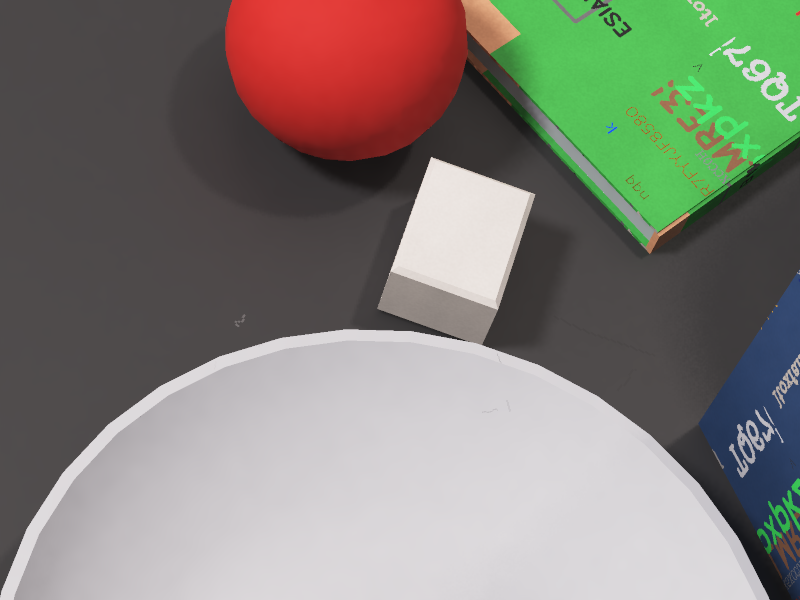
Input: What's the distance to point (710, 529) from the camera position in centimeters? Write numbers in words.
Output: sixty centimetres
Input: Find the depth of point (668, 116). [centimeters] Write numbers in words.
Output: sixty-eight centimetres
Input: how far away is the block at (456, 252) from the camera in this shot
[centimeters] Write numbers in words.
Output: sixty-three centimetres
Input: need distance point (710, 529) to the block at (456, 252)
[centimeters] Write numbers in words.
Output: ten centimetres
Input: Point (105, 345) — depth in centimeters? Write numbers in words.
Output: sixty-three centimetres
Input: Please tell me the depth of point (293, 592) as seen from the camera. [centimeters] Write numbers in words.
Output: sixty centimetres
